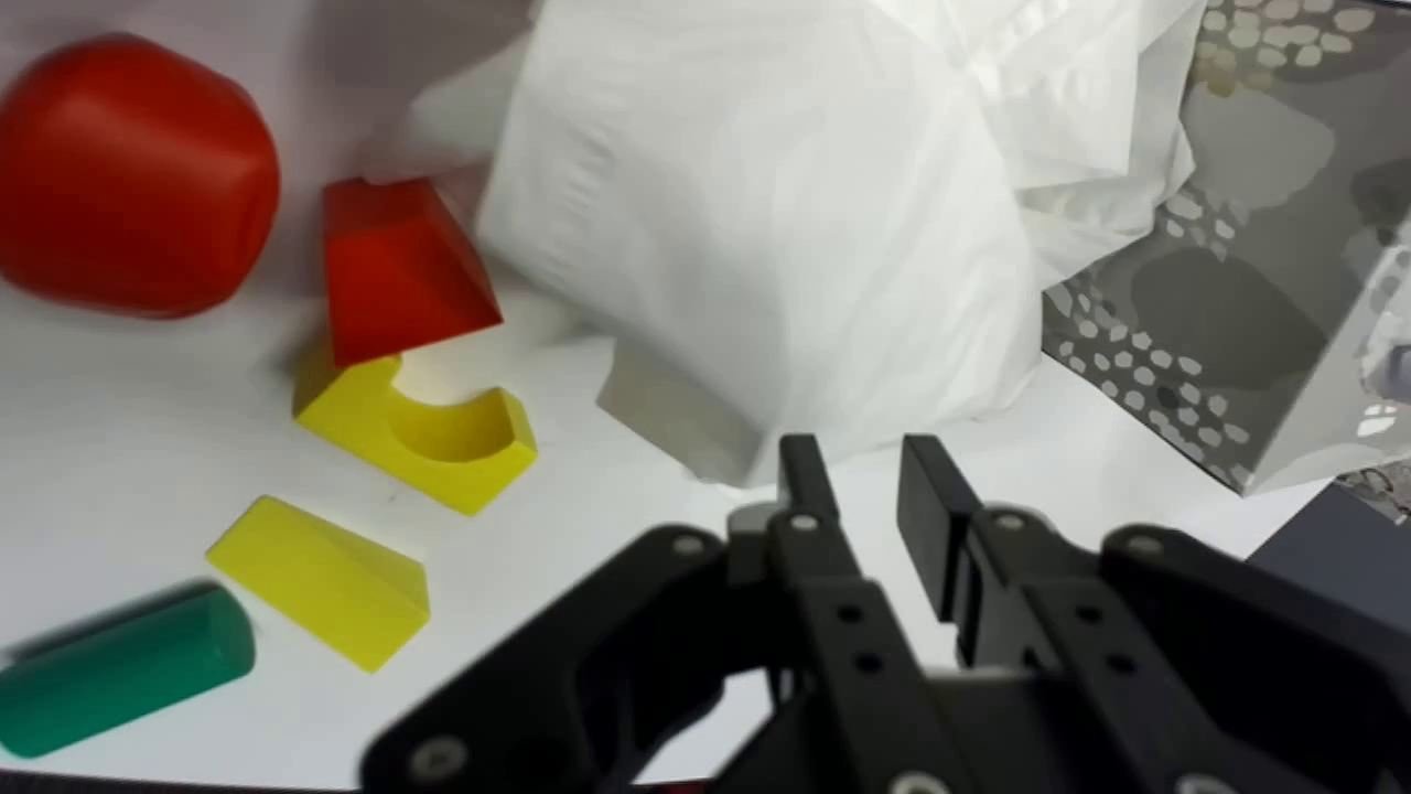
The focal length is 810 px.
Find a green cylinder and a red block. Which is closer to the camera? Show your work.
Green cylinder: pixel (75, 690), depth ≈ 22.8 cm
Red block: pixel (409, 282), depth ≈ 18.5 cm
Compare the depths: 18.5 < 22.8
Answer: red block
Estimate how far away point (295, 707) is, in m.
0.291
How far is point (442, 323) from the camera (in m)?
0.193
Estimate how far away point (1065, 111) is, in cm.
20.0
